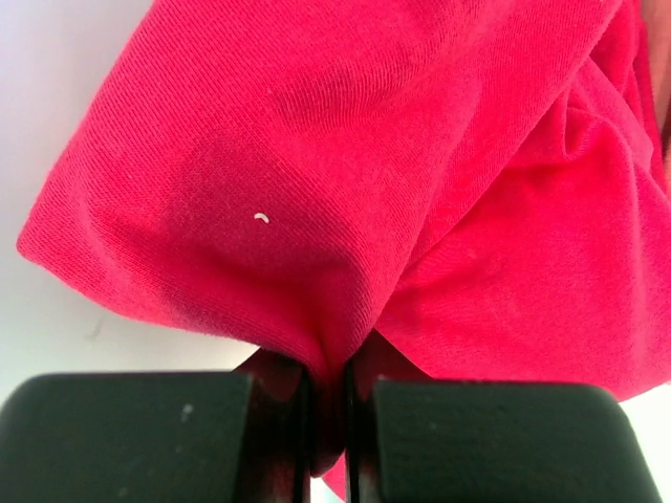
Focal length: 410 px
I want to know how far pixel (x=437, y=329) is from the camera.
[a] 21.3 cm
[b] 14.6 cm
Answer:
b
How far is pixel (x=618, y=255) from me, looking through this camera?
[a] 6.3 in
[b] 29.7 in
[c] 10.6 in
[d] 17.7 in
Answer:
a
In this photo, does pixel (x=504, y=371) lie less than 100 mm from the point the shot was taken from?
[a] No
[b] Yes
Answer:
a
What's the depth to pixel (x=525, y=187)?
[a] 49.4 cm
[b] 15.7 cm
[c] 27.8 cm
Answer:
b
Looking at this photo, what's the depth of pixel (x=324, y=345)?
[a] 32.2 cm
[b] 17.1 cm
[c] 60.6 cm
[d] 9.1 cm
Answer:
d
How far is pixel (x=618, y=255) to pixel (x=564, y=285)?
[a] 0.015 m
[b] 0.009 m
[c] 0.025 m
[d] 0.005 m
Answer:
c
